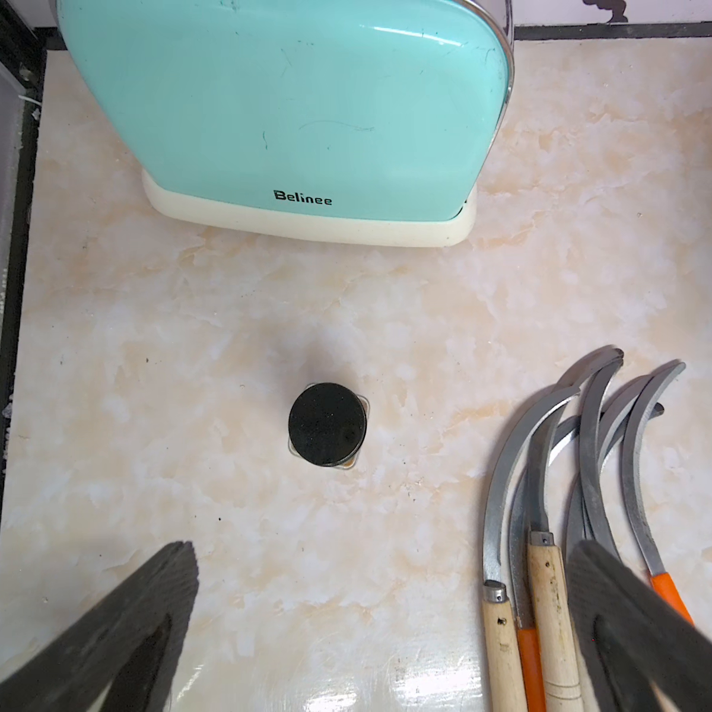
Estimate how much forward motion is left before the fingertips draw level with the black lid @ column 327, row 413.
Options: 4.4 inches | 2.4 inches
Answer: 4.4 inches
Would lining up on the black lid @ column 327, row 413 mean heading right?
Options: No | Yes
Answer: No
